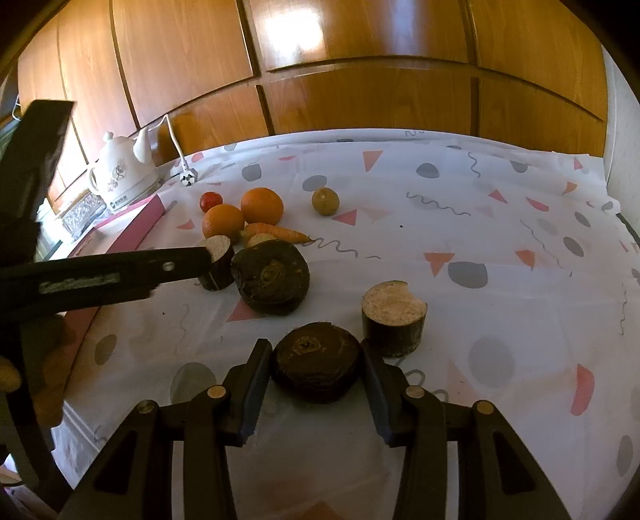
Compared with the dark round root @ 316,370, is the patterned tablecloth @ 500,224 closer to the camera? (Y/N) N
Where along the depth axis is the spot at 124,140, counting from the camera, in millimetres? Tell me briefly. The spot at 124,140 is at a depth of 349 mm.
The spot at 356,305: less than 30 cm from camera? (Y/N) Y
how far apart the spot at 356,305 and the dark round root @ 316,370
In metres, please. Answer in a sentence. Taking depth into account, the spot at 356,305 and the dark round root @ 316,370 are 0.060 m apart.
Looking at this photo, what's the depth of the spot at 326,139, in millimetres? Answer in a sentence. The z-distance from the camera to the spot at 326,139 is 386 mm.
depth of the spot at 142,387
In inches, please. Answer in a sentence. The distance from the camera to the spot at 142,387 is 4.6 in.
